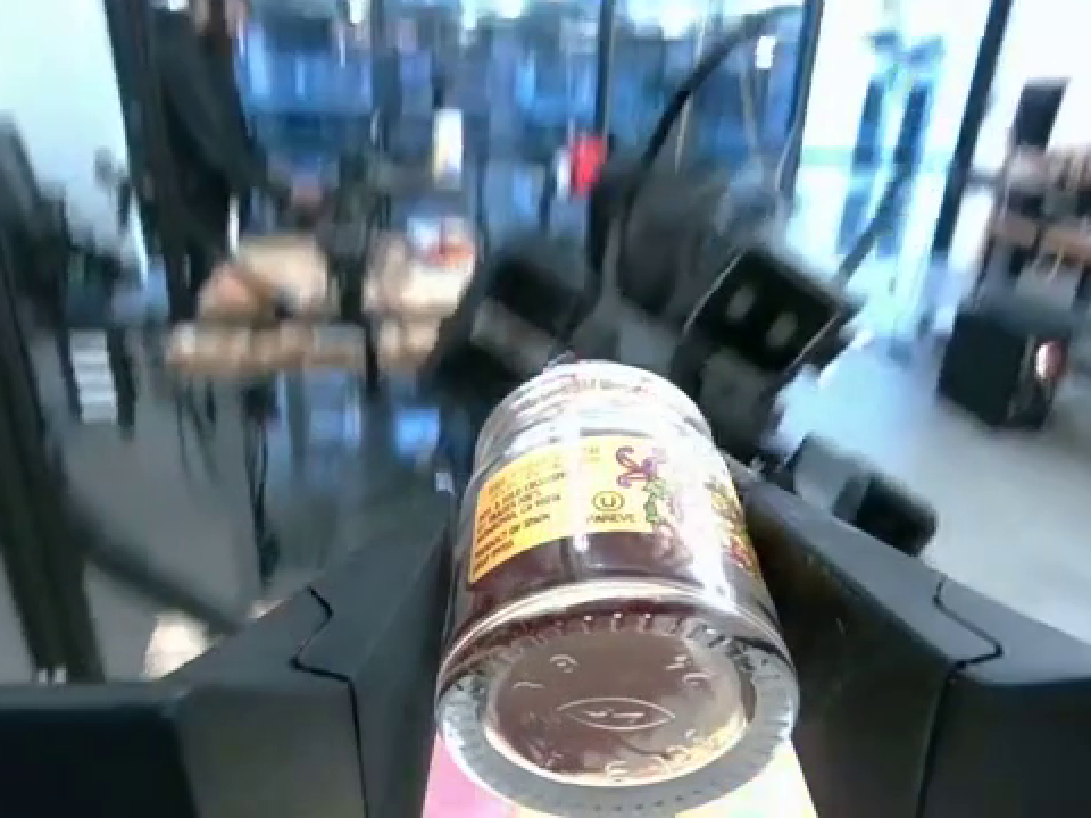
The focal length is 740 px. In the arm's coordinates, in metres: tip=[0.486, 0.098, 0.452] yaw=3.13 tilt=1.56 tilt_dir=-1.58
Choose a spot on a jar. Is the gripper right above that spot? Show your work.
Jar: at (617, 680)
Where the gripper would land: (614, 527)
Offset right in the picture ≈ -0.002 m
Offset up in the picture ≈ -0.031 m
Picture right, in the arm's axes = (cos(yaw), sin(yaw)) = (cos(3.13), sin(3.13)) = (-1.000, 0.012)
Picture up, in the arm's axes = (-sin(yaw), cos(yaw)) = (-0.012, -1.000)
Move = offset right * picture right + offset up * picture up = -0.002 * (-1.000, 0.012) + (-0.031) * (-0.012, -1.000) = (0.002, 0.031) m
Target = tip + move = (0.486, 0.098) + (0.002, 0.031) = (0.488, 0.129) m
Length of the move = sqrt(0.002^2 + 0.031^2) = 0.031 m
Lined up (within 0.02 m)? 0.031 >= 0.02, so no
